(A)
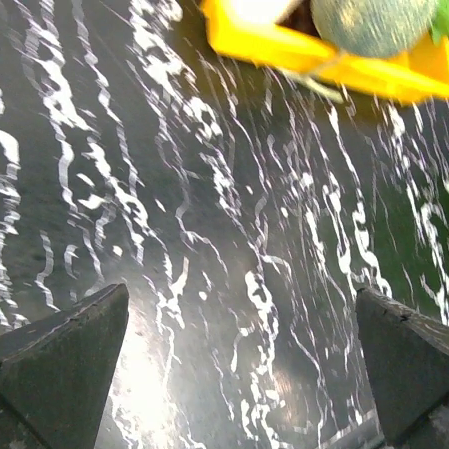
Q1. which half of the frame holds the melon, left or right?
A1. right

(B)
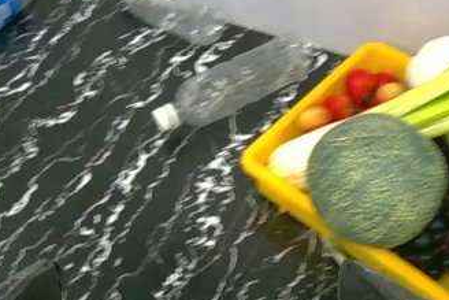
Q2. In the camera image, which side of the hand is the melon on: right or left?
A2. right

